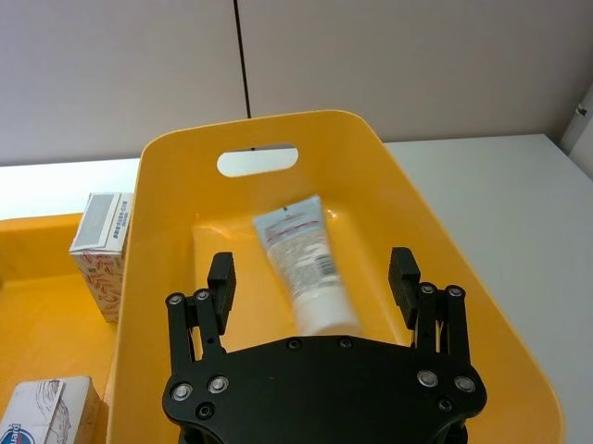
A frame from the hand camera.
- Find the distance between the tube located at [299, 259] and the camera. (Unit: mm) Answer in JSON.
- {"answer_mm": 314}
- In terms of distance to the camera, which is greater: pixel [552, 128] or pixel [538, 200]? Answer in JSON.
- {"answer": "pixel [552, 128]"}
- Does the gap between the lens and pixel [224, 138] exceed 600 millimetres? Answer in JSON.
- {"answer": false}
- Need depth of pixel [547, 60] from the camera. (Unit: mm) Answer in JSON.
- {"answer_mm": 396}
- What distance separates pixel [340, 178] from the camera, in mm? Answer in JSON.
- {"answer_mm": 366}
